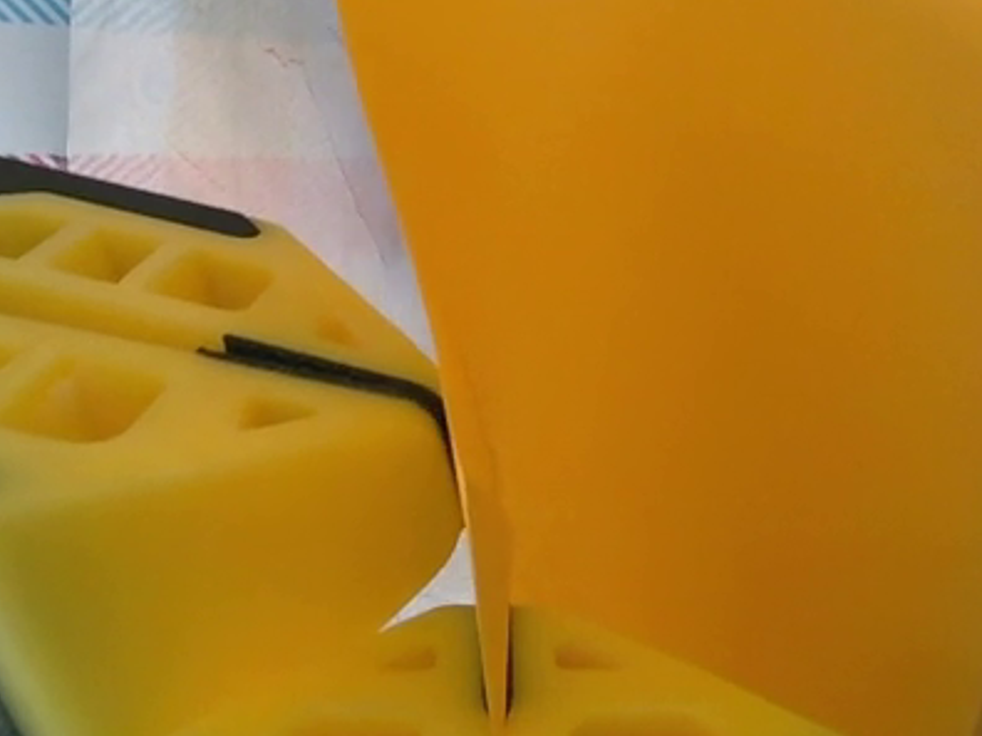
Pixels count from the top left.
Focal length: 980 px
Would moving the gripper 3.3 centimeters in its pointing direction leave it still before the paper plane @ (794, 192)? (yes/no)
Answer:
No
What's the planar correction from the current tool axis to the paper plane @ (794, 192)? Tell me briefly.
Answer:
Slide 2.9 centimeters to the right and 4.0 centimeters up.
